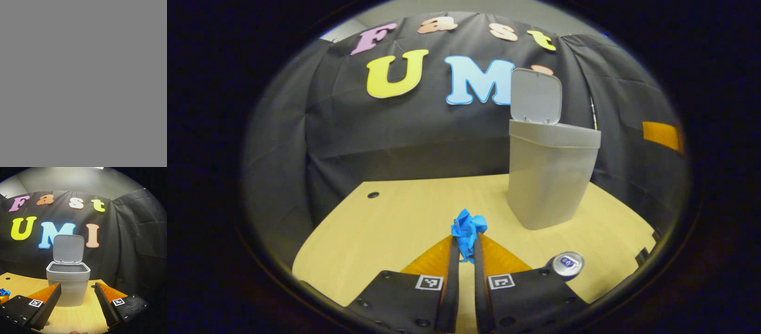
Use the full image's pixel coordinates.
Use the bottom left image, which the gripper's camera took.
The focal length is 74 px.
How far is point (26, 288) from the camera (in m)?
0.39
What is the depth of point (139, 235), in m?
0.62
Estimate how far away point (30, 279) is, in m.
0.55
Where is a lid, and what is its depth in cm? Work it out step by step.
Pixel: (68, 248)
Endpoints: (52, 248), (83, 249)
Size in pixels = √((83 - 52)² + (249 - 248)²) = 31 px
Physical size ≈ 19.4 cm
Depth = focal length · physical size / size in pixels = 74 · 19.4 / 31 = 46.3 cm
